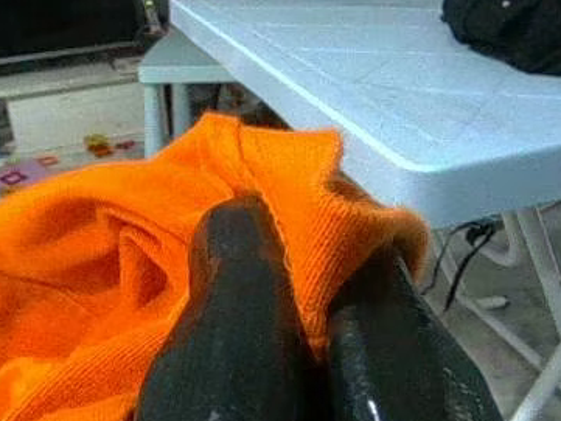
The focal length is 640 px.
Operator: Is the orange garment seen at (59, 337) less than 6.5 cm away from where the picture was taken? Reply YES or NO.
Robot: NO.
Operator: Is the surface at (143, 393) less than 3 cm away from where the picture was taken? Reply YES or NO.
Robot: NO.
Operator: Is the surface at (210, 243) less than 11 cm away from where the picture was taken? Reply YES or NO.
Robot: YES.
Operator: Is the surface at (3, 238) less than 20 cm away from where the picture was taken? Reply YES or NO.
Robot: YES.
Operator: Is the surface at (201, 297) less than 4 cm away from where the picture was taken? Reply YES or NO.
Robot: NO.
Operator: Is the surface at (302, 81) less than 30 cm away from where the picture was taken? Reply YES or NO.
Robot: NO.
